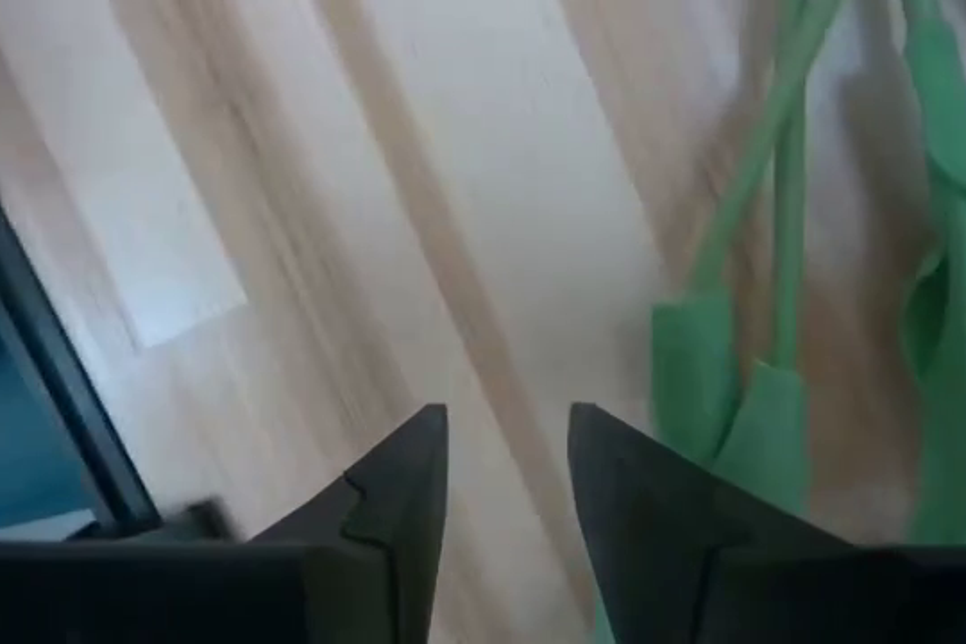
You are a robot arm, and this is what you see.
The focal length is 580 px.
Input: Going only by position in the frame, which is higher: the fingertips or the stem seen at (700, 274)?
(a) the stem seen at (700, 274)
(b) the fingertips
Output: (a) the stem seen at (700, 274)
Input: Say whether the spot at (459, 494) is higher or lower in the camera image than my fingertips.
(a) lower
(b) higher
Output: (a) lower
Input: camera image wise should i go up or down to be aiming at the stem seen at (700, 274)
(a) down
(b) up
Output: (b) up
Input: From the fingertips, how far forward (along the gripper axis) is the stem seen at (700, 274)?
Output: 11 mm.
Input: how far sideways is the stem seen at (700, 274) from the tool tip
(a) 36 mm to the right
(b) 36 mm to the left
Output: (a) 36 mm to the right
